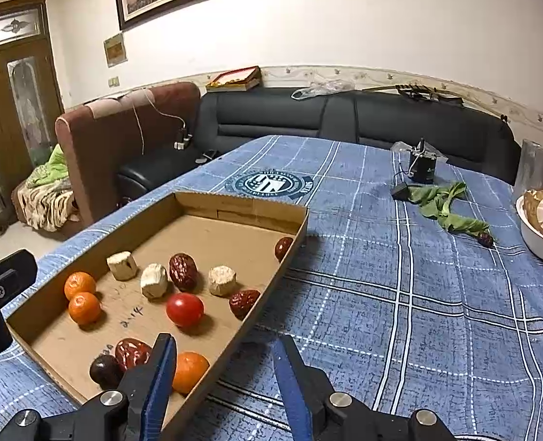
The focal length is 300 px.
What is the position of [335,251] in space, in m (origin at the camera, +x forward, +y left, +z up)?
(0.342, -0.076, -0.035)

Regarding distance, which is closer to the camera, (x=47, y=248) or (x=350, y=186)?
(x=350, y=186)

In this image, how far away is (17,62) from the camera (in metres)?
1.987

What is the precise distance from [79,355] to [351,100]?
1470 millimetres

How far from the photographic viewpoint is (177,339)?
22.5cm

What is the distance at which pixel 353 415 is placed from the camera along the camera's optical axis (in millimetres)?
69

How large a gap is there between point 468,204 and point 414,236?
0.220m

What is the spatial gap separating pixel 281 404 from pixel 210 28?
83.59 inches

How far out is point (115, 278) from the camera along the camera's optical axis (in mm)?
292

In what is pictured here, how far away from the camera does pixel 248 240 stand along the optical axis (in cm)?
36.3

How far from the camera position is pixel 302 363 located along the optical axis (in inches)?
3.85

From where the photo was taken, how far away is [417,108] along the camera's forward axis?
122.0 cm

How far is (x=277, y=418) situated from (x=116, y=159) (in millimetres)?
1650

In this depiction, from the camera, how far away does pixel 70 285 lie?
246 millimetres

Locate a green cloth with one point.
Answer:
[444, 210]

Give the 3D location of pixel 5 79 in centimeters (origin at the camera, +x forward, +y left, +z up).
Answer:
(191.4, 266.4, 169.8)

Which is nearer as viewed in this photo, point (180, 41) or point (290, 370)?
point (290, 370)
